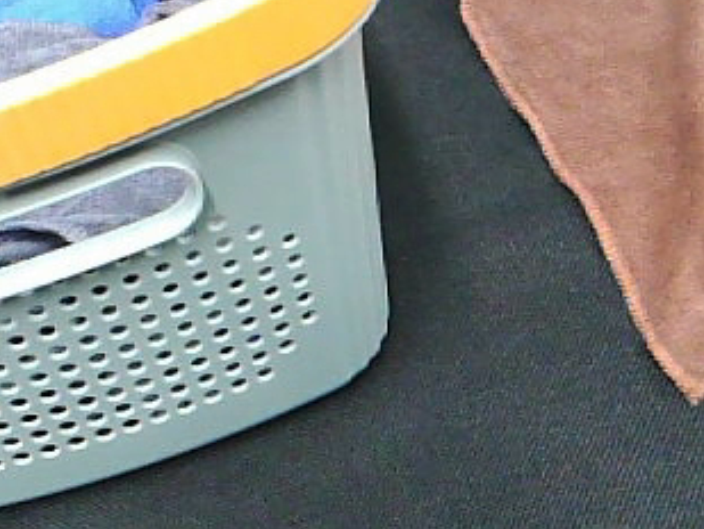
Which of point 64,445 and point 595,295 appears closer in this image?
point 64,445

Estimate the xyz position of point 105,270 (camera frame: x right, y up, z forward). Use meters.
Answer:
(-0.075, -0.002, 0.337)

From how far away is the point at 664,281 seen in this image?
453 millimetres

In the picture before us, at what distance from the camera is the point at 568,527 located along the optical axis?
1.281 feet

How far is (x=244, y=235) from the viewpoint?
1.147ft

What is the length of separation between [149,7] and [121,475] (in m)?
0.227

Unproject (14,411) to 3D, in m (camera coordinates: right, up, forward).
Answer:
(-0.114, -0.050, 0.372)

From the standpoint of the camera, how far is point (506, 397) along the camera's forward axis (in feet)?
1.405

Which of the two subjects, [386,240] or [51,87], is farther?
[386,240]

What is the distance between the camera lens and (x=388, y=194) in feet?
1.663

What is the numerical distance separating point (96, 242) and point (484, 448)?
16.9 cm

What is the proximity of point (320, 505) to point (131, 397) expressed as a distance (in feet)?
0.264

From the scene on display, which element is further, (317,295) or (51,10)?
(51,10)

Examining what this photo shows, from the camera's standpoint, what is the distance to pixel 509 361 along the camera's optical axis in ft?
1.441

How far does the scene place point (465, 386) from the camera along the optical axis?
434mm

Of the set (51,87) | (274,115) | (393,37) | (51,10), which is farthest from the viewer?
(393,37)

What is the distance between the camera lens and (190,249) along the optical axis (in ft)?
1.128

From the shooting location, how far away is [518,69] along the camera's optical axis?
1.807ft

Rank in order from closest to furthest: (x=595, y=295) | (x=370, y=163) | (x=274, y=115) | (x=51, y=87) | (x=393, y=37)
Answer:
(x=51, y=87)
(x=274, y=115)
(x=370, y=163)
(x=595, y=295)
(x=393, y=37)

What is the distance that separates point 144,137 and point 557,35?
0.318 metres

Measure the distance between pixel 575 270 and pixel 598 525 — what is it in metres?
0.115

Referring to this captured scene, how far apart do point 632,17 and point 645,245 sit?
0.147 m

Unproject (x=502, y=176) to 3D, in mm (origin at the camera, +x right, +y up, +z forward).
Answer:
(65, 38, 505)
